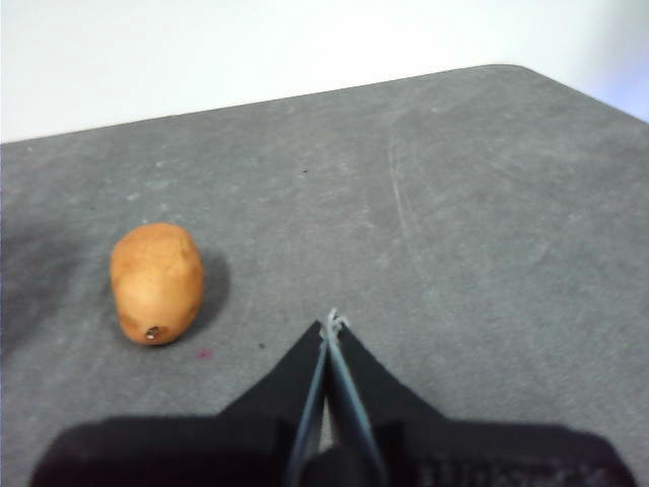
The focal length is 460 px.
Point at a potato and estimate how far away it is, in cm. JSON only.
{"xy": [157, 283], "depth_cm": 28.2}
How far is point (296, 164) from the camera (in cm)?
51.6
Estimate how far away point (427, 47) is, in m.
0.712
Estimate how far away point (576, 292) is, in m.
0.299
